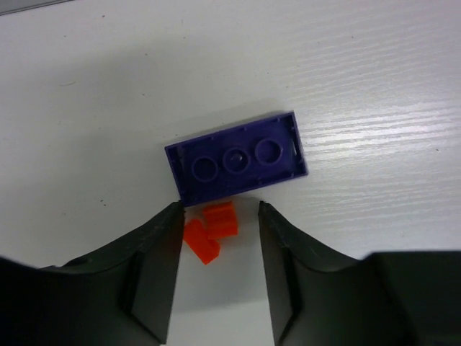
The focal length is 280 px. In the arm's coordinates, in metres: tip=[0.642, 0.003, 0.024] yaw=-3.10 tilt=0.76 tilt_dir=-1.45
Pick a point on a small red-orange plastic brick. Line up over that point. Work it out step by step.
Small red-orange plastic brick: pixel (207, 249)
Spot straight below the gripper: (220, 208)
Offset right in the picture: about -0.007 m
Offset up in the picture: about -0.021 m
Picture right, in the arm's axes = (cos(yaw), sin(yaw)) = (cos(-3.10), sin(-3.10)) = (-0.999, -0.042)
Picture up, in the arm's axes = (-sin(yaw), cos(yaw)) = (0.042, -0.999)
Move = offset right * picture right + offset up * picture up = -0.007 * (-0.999, -0.042) + (-0.021) * (0.042, -0.999) = (0.006, 0.021) m
Goal = tip + move = (0.642, 0.003) + (0.006, 0.021) = (0.648, 0.024) m
Distance to move = sqrt(0.006^2 + 0.021^2) = 0.022 m
Lined up to begin with (within 0.02 m)? 0.022 >= 0.02, so no
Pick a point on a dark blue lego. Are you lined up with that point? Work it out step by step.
Dark blue lego: pixel (256, 154)
Spot straight below the gripper: (220, 208)
Offset right in the picture: about 0.019 m
Offset up in the picture: about 0.028 m
Picture right, in the arm's axes = (cos(yaw), sin(yaw)) = (cos(-3.10), sin(-3.10)) = (-0.999, -0.042)
Picture up, in the arm's axes = (-sin(yaw), cos(yaw)) = (0.042, -0.999)
Move = offset right * picture right + offset up * picture up = 0.019 * (-0.999, -0.042) + 0.028 * (0.042, -0.999) = (-0.018, -0.029) m
Goal = tip + move = (0.642, 0.003) + (-0.018, -0.029) = (0.624, -0.026) m
Distance to move = sqrt((-0.018)^2 + (-0.029)^2) = 0.034 m
Lined up (within 0.02 m)? 0.034 >= 0.02, so no
